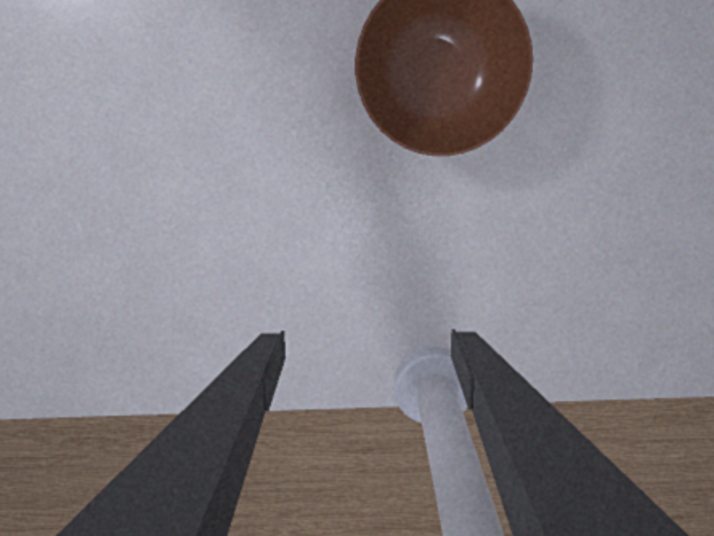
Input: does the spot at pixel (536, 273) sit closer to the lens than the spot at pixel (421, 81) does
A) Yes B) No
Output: B
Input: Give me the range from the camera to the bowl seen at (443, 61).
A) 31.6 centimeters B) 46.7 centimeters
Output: B
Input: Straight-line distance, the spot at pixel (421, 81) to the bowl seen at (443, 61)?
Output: 2.8 centimeters
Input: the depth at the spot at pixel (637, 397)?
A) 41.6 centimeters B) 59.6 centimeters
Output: B
